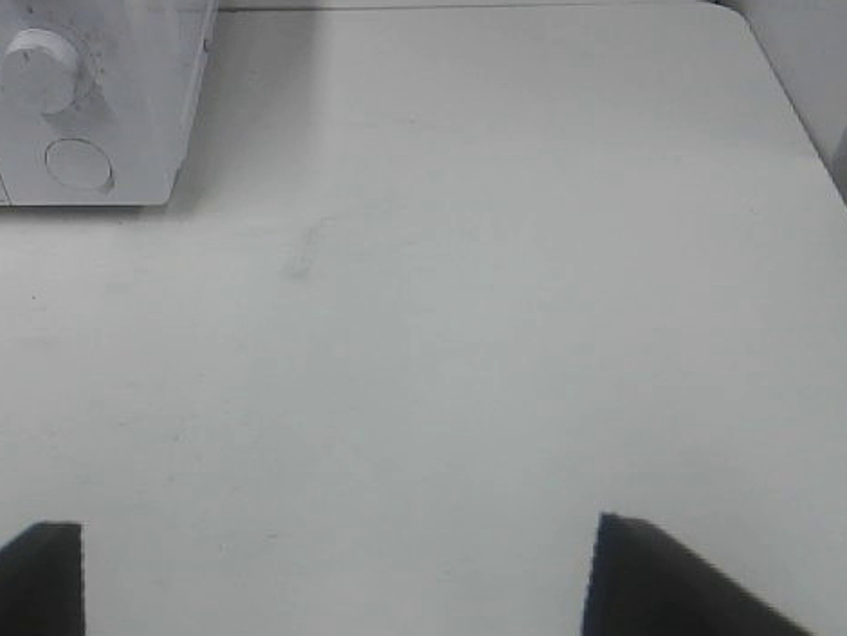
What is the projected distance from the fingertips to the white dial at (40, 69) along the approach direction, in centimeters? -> Approx. 35.8 centimeters.
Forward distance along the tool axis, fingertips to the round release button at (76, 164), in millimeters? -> Approx. 406 millimeters.
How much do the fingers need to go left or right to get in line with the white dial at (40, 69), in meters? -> Left 0.135 meters.
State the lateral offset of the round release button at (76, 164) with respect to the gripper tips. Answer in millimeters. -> Left 135 millimeters.
